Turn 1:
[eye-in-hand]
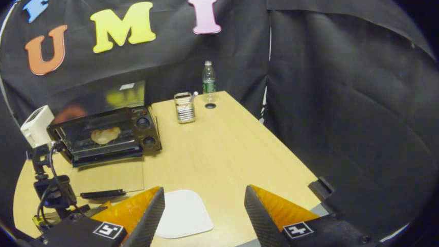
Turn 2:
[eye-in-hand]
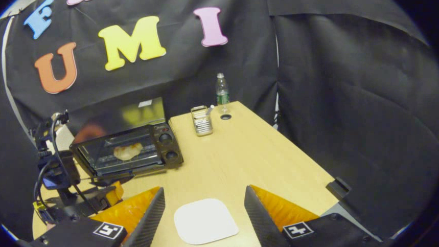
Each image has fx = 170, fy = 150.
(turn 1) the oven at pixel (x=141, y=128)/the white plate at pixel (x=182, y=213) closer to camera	The white plate
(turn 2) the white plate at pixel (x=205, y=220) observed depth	12.5 inches
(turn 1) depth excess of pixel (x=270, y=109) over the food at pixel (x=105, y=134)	31.8 inches
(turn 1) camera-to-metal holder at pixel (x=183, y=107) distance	25.4 inches
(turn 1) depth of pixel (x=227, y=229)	10.8 inches
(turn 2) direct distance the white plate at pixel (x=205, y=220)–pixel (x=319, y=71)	39.3 inches
